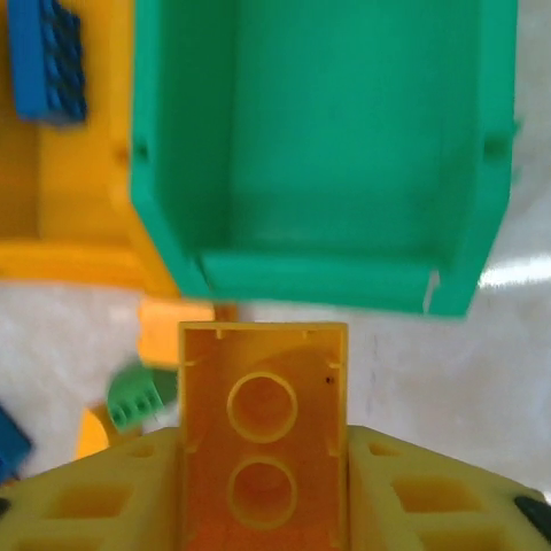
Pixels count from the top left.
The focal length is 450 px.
If a scanner bar swept this photo starting at its right side, which would it pass over later, the yellow-orange lego at [263, 385] or the green curved brick at [141, 390]?
the green curved brick

Suppose someone exchanges the positions of the green curved brick at [141, 390] and the yellow-orange lego at [263, 385]; where would the yellow-orange lego at [263, 385] sit relative to the green curved brick at [141, 390] in the photo, right or left?
left

